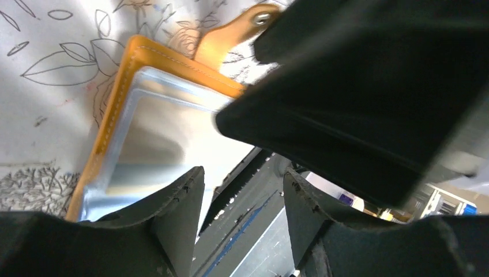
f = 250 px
> The orange folding card holder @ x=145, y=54 right of the gripper?
No.
